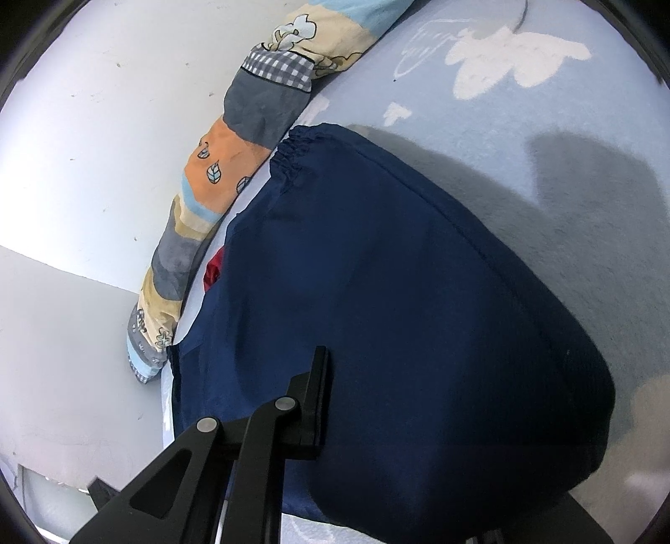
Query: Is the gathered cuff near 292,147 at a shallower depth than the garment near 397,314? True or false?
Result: false
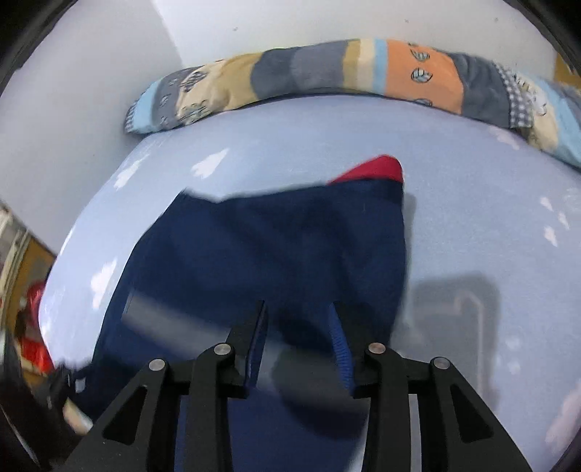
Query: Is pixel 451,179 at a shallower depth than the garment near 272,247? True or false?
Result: false
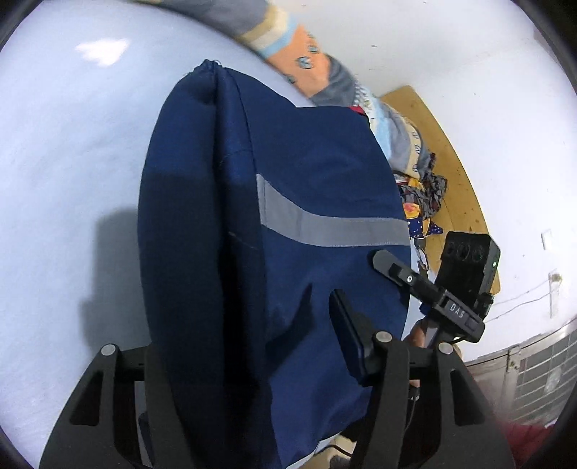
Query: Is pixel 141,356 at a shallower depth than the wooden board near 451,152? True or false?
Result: true
